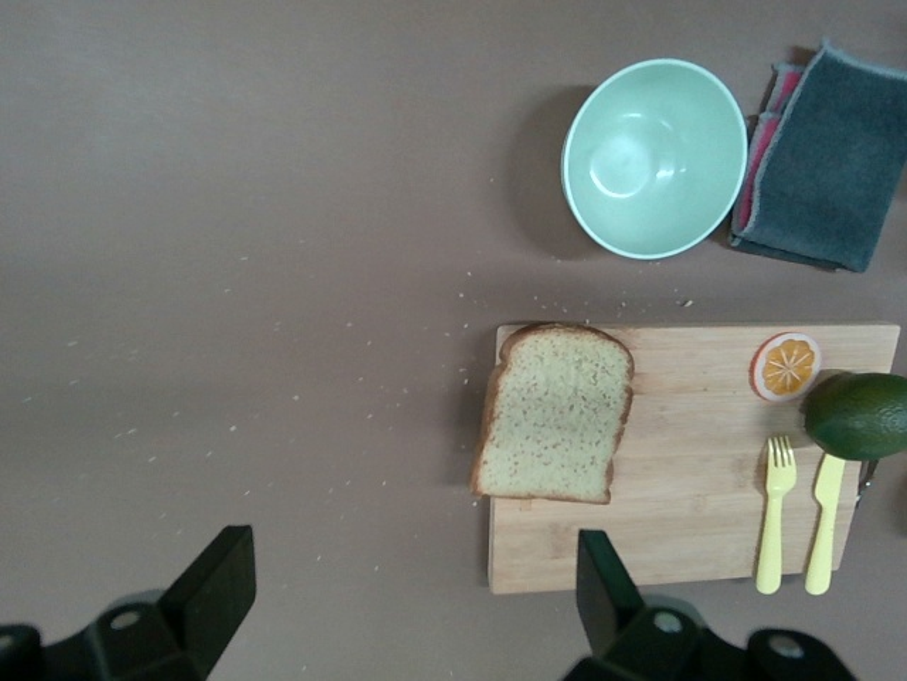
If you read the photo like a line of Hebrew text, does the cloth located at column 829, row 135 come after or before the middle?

Before.

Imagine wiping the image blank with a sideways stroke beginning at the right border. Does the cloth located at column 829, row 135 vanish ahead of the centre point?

Yes.

